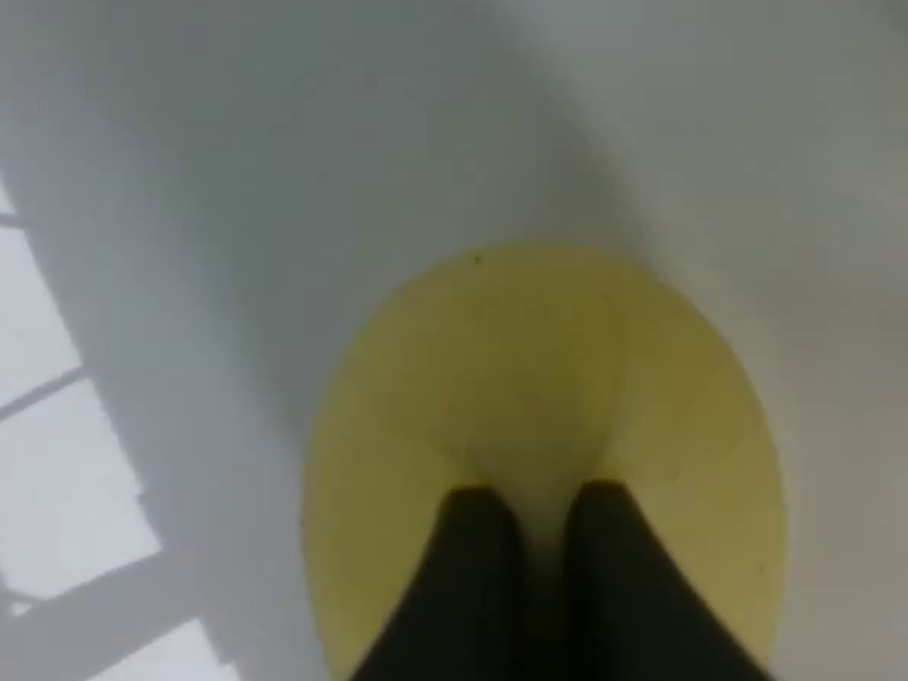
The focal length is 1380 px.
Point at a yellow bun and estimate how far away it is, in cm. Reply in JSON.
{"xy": [543, 378], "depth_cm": 12.4}
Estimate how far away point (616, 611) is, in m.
0.092
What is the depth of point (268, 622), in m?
0.177
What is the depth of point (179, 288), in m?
0.182
